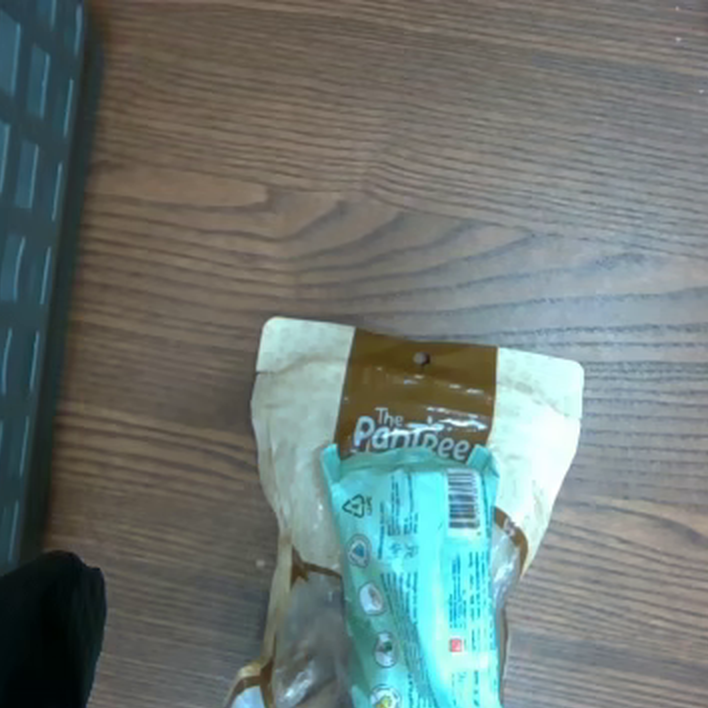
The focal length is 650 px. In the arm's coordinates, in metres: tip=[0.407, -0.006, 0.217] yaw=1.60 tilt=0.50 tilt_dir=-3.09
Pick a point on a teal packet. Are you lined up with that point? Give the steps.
Teal packet: at (411, 497)
Going straight down, the gripper lands at: (406, 458)
Error right in the picture ~ 0.003 m
Error up in the picture ~ -0.015 m
Picture right, in the arm's axes = (cos(yaw), sin(yaw)) = (cos(1.60), sin(1.60)) = (-0.029, 1.000)
Picture up, in the arm's axes = (-sin(yaw), cos(yaw)) = (-1.000, -0.029)
Move = error right * picture right + error up * picture up = 0.003 * (-0.029, 1.000) + (-0.015) * (-1.000, -0.029) = (0.015, 0.003) m
New position = tip + move = (0.407, -0.006) + (0.015, 0.003) = (0.422, -0.003) m
Length of the move = sqrt(0.015**2 + 0.003**2) = 0.015 m
Lined up (within 0.02 m)? 0.015 < 0.02, so yes
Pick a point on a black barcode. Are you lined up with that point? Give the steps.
Black barcode: at (465, 479)
Going straight down, the gripper lands at: (406, 458)
Error right in the picture ~ 0.026 m
Error up in the picture ~ -0.009 m
Picture right, in the arm's axes = (cos(yaw), sin(yaw)) = (cos(1.60), sin(1.60)) = (-0.029, 1.000)
Picture up, in the arm's axes = (-sin(yaw), cos(yaw)) = (-1.000, -0.029)
Move = error right * picture right + error up * picture up = 0.026 * (-0.029, 1.000) + (-0.009) * (-1.000, -0.029) = (0.008, 0.026) m
New position = tip + move = (0.407, -0.006) + (0.008, 0.026) = (0.415, 0.020) m
Length of the move = sqrt(0.008**2 + 0.026**2) = 0.027 m
Lined up (within 0.02 m)? 0.027 >= 0.02, so no
